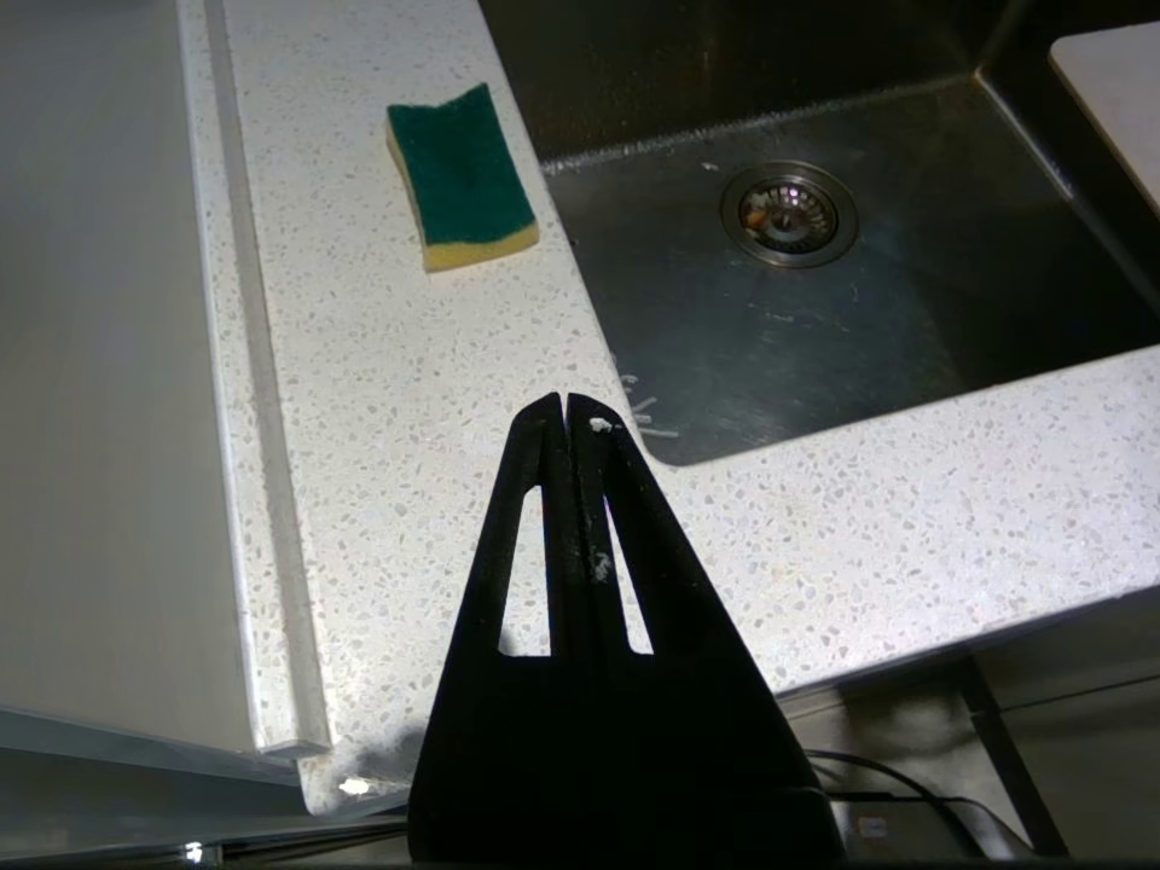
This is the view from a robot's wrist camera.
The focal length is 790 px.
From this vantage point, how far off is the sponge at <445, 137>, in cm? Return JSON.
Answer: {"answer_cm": 41.6}
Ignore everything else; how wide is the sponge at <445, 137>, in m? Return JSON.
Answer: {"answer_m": 0.055}
